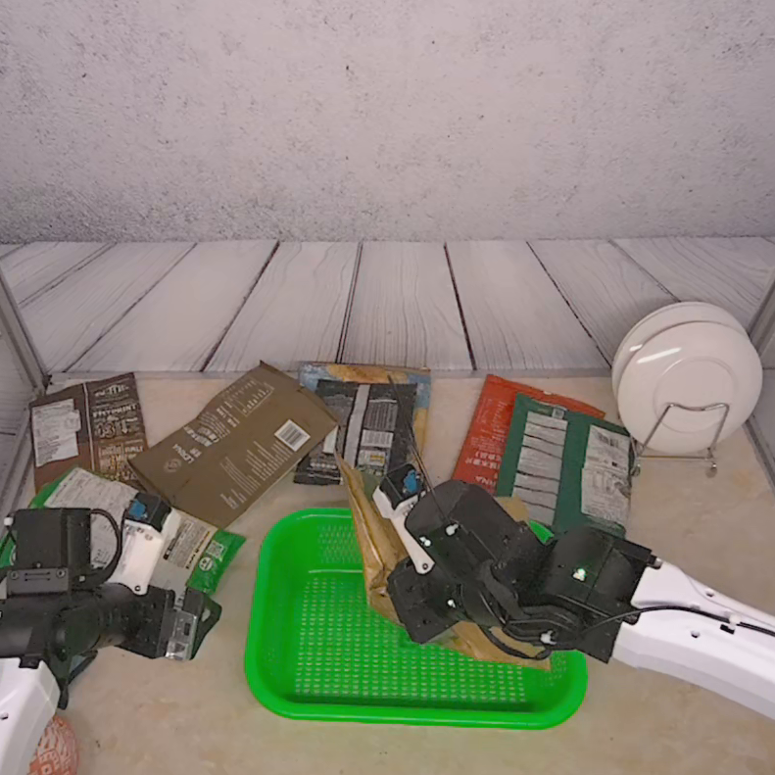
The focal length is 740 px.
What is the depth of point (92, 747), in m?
0.85
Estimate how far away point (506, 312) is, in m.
1.18
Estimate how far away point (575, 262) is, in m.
1.10
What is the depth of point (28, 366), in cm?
122.7
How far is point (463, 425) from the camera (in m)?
1.16
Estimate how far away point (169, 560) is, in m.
0.99
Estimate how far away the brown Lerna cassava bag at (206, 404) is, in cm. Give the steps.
Real span ≈ 23.0 cm
Endpoints: (149, 449), (263, 360)
Span in the image = √((263 - 149)² + (449 - 360)²) = 145 px
Distance from the camera = focal length · real span / span in the image = 740 · 23.0 / 145 = 117.4 cm
